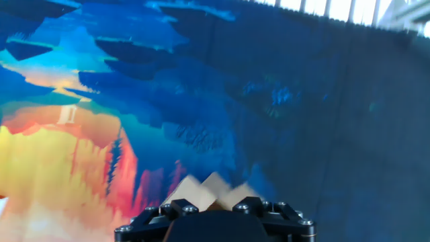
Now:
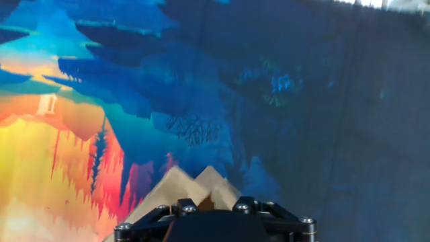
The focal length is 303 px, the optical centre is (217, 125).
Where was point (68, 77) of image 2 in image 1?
[87, 89]
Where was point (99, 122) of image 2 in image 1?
[115, 131]
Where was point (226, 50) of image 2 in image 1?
[230, 66]
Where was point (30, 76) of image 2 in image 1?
[53, 89]
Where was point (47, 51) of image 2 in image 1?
[68, 65]
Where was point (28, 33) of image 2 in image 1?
[51, 49]
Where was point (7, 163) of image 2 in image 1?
[29, 168]
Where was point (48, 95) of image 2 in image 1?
[69, 106]
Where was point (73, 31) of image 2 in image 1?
[93, 47]
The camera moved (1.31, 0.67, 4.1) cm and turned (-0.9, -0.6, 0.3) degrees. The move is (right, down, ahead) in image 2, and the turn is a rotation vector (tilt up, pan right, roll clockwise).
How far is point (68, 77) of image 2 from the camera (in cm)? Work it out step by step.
Match in image 1: (87, 89)
Lens distortion: small
Corrected for the turn = (87, 89) rotated by (0.9, 0.6, -0.3) degrees = (90, 85)
Shift in x = 90 - 68 = 22 px
Pixels from centre = 90 - 217 = -127 px
Depth = (focal length * move right - pixels from centre * move ahead) / shift = (303 * 1.31 - (-127) * 4.1) / 22 = (396.93 - (-520.7)) / 22 = 917.63 / 22 = 41.7 cm
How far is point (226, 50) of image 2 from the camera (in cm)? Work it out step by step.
Match in image 1: (230, 66)
Lens distortion: small
Corrected for the turn = (230, 66) rotated by (0.9, 0.6, -0.3) degrees = (233, 61)
Shift in y = 61 - 50 = 11 px
Pixels from centre = 61 - 125 = -64 px
Depth = (focal length * move down - pixels from centre * move ahead) / shift = (303 * 0.67 - (-64) * 4.1) / 11 = (203.01 - (-262.4)) / 11 = 465.41 / 11 = 42.3 cm
